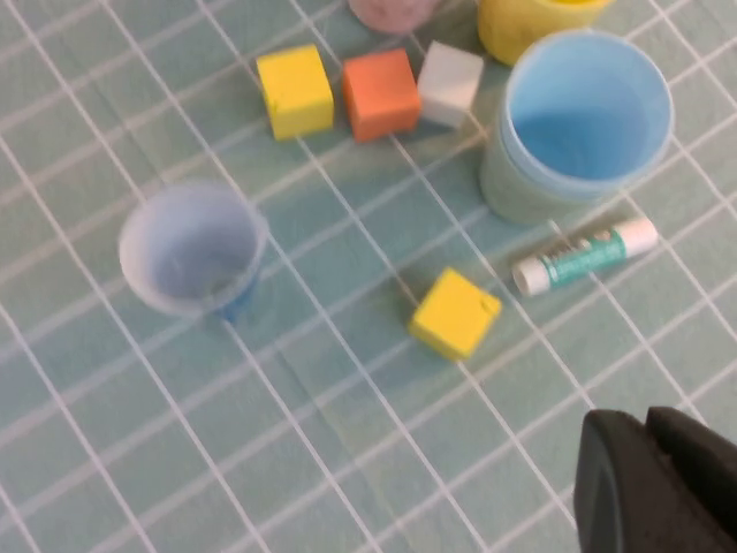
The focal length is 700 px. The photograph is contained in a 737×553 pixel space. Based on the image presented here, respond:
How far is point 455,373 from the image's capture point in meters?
0.396

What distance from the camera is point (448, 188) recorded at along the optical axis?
419 millimetres

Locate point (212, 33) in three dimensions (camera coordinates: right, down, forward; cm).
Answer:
(-9.6, -15.3, 43.0)

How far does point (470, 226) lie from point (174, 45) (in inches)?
8.23

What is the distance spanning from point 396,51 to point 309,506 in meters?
0.254

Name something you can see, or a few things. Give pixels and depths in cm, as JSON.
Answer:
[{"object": "white block", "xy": [451, 82], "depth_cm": 40.2}]

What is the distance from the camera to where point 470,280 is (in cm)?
40.8

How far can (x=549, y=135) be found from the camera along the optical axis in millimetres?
407

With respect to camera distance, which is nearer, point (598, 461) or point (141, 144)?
point (598, 461)

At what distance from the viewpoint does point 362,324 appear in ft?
1.307

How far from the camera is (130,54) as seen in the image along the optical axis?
16.66 inches

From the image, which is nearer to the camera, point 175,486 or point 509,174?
point 509,174

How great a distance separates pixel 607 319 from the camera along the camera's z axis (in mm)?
410

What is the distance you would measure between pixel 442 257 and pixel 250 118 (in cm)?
14.2

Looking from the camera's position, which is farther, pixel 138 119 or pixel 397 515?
pixel 138 119

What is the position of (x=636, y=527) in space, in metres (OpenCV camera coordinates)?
(0.030, 0.028, 0.081)

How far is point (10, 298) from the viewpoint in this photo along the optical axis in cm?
38.8

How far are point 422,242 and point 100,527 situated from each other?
231 mm
